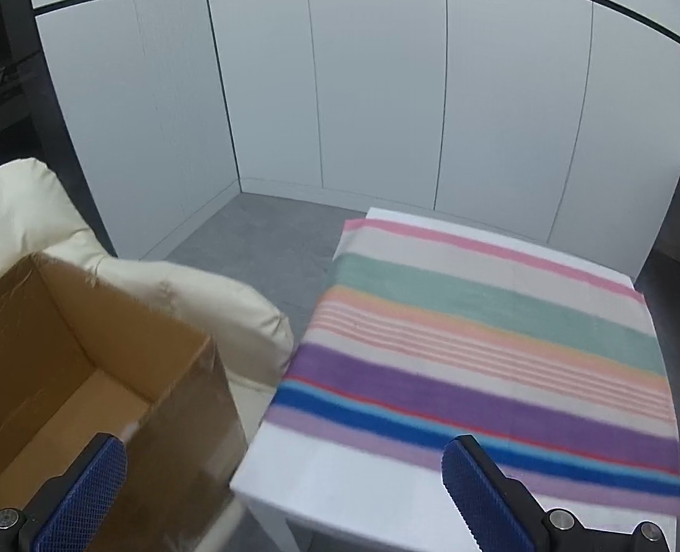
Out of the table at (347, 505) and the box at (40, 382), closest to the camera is the table.
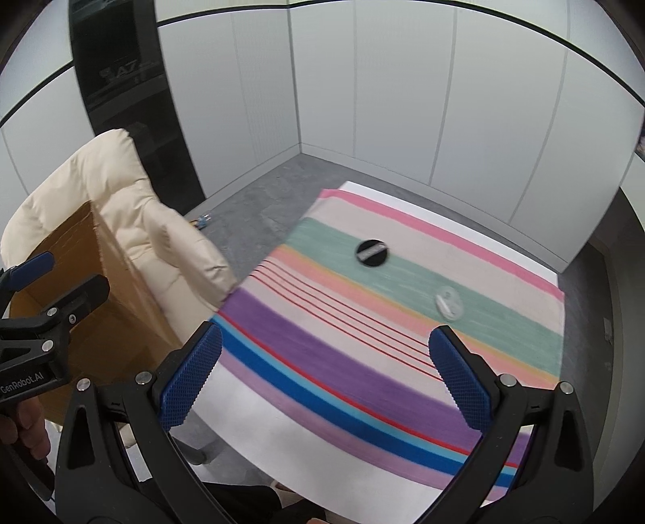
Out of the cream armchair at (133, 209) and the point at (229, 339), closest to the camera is the point at (229, 339).
